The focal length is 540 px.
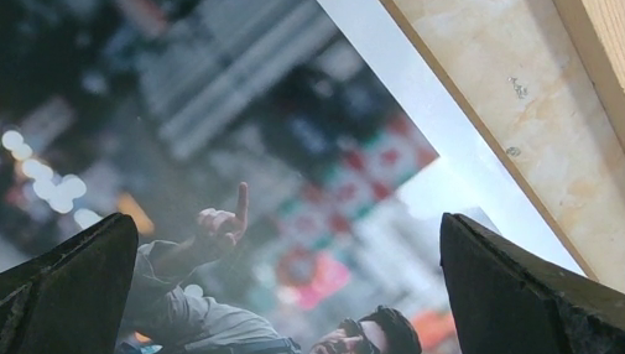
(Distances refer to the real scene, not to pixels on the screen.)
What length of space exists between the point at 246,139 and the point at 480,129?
0.090m

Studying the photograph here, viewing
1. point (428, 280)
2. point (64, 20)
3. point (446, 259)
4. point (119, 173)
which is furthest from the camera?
point (428, 280)

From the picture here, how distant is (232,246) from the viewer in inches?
8.68

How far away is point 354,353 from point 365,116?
107mm

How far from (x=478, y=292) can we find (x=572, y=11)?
0.128 m

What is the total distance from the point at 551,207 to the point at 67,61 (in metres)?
0.199

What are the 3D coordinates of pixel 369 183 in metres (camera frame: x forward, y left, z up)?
(0.213, -0.022, -0.002)

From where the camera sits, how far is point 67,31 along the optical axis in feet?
0.612

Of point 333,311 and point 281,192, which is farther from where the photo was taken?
point 333,311

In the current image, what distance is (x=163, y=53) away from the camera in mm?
191

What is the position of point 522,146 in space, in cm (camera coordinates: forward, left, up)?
(21.5, -8.3, 1.2)

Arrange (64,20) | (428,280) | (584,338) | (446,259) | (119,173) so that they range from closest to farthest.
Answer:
1. (584,338)
2. (446,259)
3. (64,20)
4. (119,173)
5. (428,280)

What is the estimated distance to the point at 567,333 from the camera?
0.085 metres

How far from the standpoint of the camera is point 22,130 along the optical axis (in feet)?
0.650

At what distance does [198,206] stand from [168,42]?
65 millimetres

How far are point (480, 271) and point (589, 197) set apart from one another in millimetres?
130

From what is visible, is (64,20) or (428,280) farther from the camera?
(428,280)

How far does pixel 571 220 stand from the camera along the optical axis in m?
0.228

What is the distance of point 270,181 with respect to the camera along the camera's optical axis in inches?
8.31

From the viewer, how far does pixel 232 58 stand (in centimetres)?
19.3

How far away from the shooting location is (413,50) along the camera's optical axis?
0.641 feet

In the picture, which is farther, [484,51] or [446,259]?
[484,51]

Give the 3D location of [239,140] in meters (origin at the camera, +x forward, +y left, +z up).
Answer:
(0.205, 0.028, 0.014)
